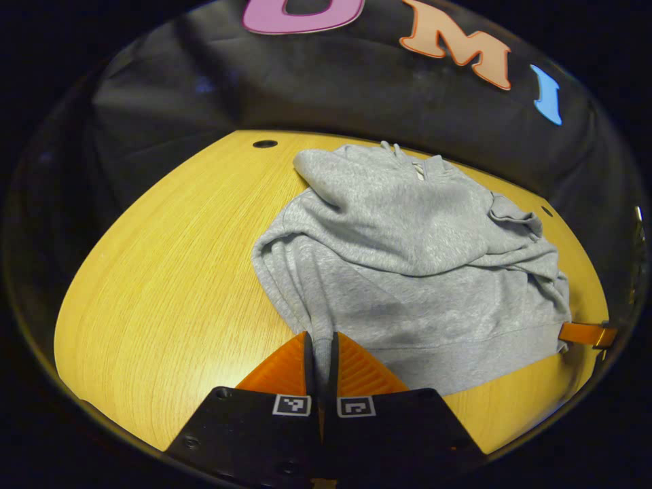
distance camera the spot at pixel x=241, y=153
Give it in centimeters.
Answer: The depth is 38.0 cm.
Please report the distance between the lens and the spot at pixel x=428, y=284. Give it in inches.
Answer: Somewhere near 7.1 in.
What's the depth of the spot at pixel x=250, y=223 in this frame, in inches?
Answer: The camera is 9.2 in from the spot at pixel x=250, y=223.
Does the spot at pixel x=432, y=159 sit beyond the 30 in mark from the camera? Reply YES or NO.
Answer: NO.
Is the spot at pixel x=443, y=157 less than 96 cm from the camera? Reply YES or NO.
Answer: YES.
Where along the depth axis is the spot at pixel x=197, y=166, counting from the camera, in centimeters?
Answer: 33.4 cm, roughly.
